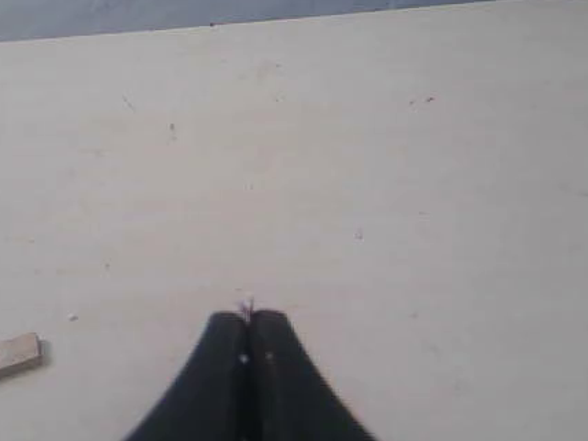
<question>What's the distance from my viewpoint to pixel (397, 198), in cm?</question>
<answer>43.1 cm, roughly.</answer>
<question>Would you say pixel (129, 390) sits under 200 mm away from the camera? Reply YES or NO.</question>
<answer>NO</answer>
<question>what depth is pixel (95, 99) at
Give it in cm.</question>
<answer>Roughly 54.8 cm.</answer>
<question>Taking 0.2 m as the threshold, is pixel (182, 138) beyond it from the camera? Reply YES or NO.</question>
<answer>YES</answer>
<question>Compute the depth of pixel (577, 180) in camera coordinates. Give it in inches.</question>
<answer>Somewhere near 17.3 in.</answer>
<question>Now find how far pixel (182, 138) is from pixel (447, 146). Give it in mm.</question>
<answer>Best guess: 190 mm.</answer>
